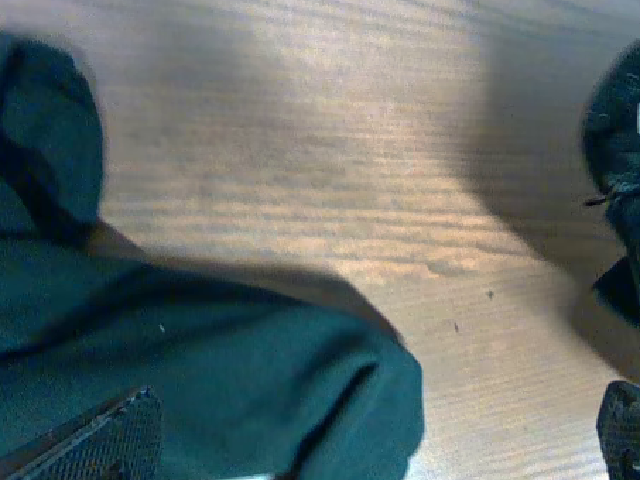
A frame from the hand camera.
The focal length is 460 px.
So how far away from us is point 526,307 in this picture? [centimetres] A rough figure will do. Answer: 34 centimetres
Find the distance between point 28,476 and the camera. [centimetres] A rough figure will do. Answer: 7 centimetres
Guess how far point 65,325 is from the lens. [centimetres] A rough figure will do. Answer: 22 centimetres
